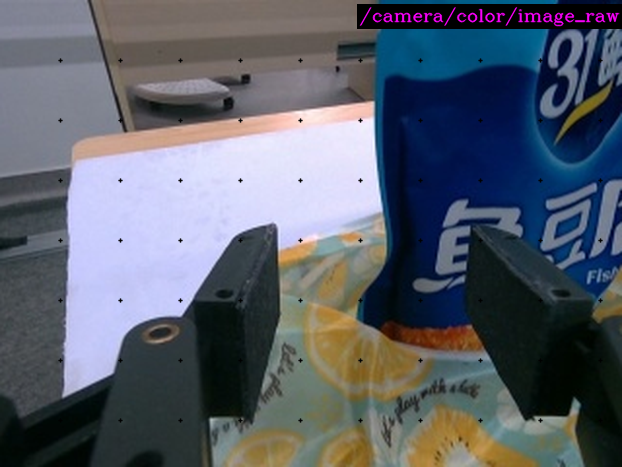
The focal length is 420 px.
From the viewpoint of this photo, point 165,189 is 42.9 cm away.
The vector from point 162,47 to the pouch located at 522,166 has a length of 146.2 cm.
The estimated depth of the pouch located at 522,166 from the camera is 14.8 cm.
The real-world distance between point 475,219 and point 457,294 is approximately 3.3 cm.
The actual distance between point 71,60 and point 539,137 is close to 145.5 cm.
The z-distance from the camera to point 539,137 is 14.5 cm.
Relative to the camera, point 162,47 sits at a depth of 137.5 cm.
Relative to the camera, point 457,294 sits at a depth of 16.6 cm.
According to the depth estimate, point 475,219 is 15.2 cm from the camera.
